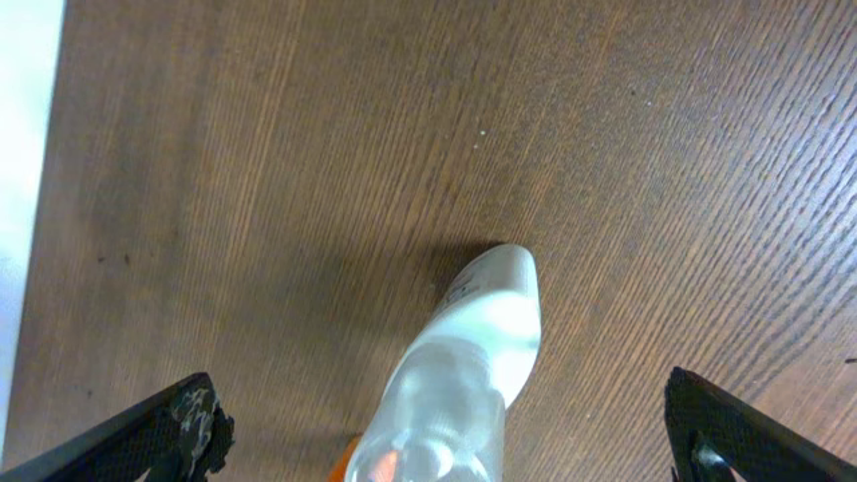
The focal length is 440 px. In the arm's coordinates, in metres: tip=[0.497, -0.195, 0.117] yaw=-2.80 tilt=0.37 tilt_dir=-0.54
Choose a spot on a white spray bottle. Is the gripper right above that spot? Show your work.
White spray bottle: pixel (433, 437)
Spot straight below the gripper: (423, 399)
Gap right in the picture ≈ 0.004 m
Gap up in the picture ≈ -0.003 m
Picture right, in the arm's axes = (cos(yaw), sin(yaw)) = (cos(-2.80), sin(-2.80)) = (-0.942, -0.335)
Picture up, in the arm's axes = (-sin(yaw), cos(yaw)) = (0.335, -0.942)
Move = gap right · picture right + gap up · picture up = 0.004 · (-0.942, -0.335) + (-0.003) · (0.335, -0.942) = (-0.005, 0.001) m
Target = tip + move = (0.497, -0.195) + (-0.005, 0.001) = (0.492, -0.194) m
Length of the move = √((-0.005)² + 0.001²) = 0.005 m
Lined up (within 0.02 m)? 0.005 < 0.02, so yes
